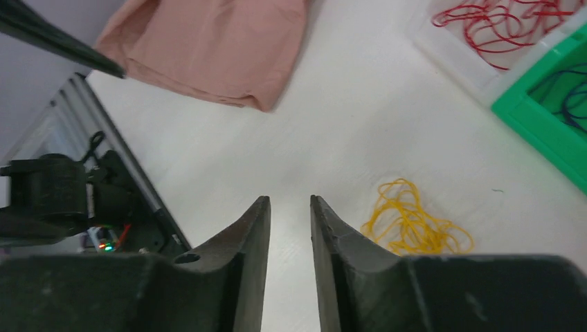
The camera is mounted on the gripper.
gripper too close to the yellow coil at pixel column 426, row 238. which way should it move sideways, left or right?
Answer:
left
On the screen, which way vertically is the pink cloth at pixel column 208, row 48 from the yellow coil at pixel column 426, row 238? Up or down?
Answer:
up
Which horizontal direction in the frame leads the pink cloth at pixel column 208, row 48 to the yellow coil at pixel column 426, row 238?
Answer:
right
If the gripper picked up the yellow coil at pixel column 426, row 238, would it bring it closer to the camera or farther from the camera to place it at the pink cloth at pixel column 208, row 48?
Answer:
farther
